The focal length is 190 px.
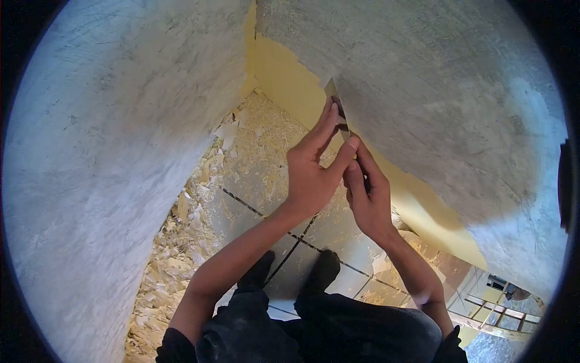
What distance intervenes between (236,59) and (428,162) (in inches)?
13.07

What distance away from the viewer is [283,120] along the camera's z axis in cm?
48.5

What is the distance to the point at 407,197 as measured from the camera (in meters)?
0.37

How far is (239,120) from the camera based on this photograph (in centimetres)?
46.5

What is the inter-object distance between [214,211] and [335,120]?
1.377 ft

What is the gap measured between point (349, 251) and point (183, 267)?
1.811ft

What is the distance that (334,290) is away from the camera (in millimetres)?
579

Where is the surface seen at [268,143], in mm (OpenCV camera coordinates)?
(-53, -114, 498)

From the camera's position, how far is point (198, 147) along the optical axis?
0.39 m

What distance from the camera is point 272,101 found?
1.552ft

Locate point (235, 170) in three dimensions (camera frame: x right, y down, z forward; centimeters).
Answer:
(-14.3, -4.2, 49.4)

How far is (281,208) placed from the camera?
258mm

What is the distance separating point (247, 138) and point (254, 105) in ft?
0.31

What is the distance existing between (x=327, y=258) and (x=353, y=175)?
16.23 inches

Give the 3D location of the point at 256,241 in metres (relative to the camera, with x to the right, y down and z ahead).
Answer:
(-0.046, 0.082, 0.262)

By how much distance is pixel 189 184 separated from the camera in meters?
0.47

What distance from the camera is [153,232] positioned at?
391 millimetres
